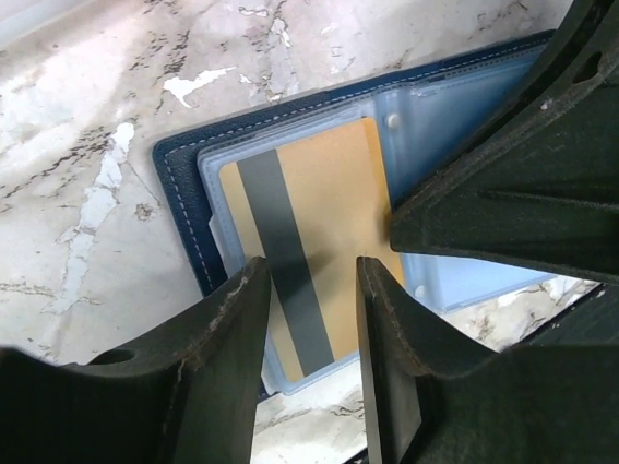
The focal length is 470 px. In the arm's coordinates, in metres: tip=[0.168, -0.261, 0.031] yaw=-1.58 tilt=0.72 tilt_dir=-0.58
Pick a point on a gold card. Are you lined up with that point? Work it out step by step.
Gold card: pixel (334, 197)
Where the gripper would land if it went straight down: (297, 252)
Gap right in the image ≈ 0.013 m
Gap up in the image ≈ 0.018 m
Image right, in the arm's axes = (cos(yaw), sin(yaw)) = (cos(-1.58), sin(-1.58)) = (-0.009, -1.000)
Image up, in the arm's axes = (-sin(yaw), cos(yaw)) = (1.000, -0.009)
Move = gap right × image right + gap up × image up = 0.013 × (-0.009, -1.000) + 0.018 × (1.000, -0.009) = (0.018, -0.013) m
Target = tip + move = (0.168, -0.261) + (0.018, -0.013) = (0.186, -0.274) m
Distance to move = √(0.018² + (-0.013)²) = 0.022 m
Lined up (within 0.02 m)? 0.022 ≥ 0.02, so no
